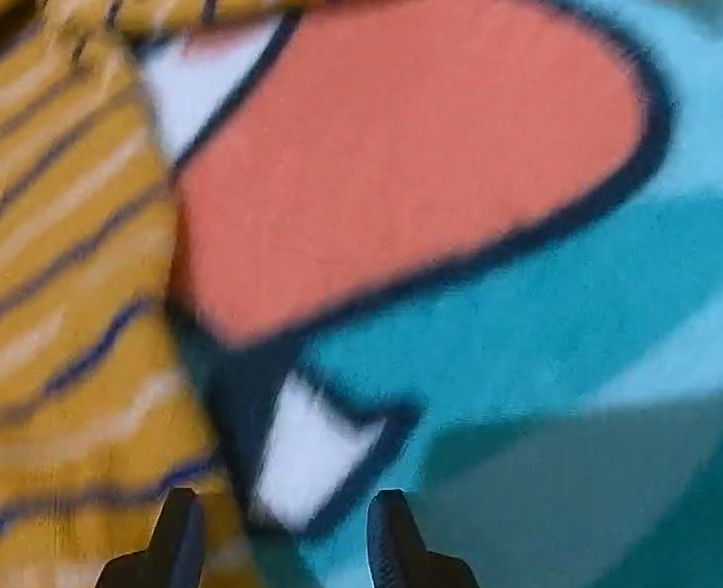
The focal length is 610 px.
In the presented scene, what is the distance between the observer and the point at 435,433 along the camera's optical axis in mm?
120

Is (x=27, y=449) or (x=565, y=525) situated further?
(x=27, y=449)

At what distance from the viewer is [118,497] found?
129mm

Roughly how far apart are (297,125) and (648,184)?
0.09 meters

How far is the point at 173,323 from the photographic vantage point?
14.9 centimetres

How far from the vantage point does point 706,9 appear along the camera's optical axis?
13.1 centimetres

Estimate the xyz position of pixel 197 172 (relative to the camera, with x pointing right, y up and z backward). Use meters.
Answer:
(-0.045, 0.034, -0.163)

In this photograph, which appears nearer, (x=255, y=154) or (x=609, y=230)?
(x=609, y=230)

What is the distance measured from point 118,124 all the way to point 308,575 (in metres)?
0.14

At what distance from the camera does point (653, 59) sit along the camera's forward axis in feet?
0.43

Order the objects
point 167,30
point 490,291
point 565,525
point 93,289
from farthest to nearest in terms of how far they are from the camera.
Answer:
1. point 167,30
2. point 93,289
3. point 490,291
4. point 565,525

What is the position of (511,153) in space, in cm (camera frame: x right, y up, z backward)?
(3.5, 3.3, -13.6)

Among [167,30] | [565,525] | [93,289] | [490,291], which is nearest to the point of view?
[565,525]

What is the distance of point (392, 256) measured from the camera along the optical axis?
5.37 inches

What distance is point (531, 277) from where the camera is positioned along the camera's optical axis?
124 mm

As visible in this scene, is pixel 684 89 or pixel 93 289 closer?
pixel 684 89

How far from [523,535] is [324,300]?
67mm

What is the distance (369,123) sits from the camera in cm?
15.0

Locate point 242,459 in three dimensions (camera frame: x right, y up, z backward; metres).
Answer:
(-0.027, -0.037, -0.131)

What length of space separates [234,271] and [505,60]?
88mm

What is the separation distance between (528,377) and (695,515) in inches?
1.77

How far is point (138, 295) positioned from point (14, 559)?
3.16 inches

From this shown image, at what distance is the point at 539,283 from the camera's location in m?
0.12
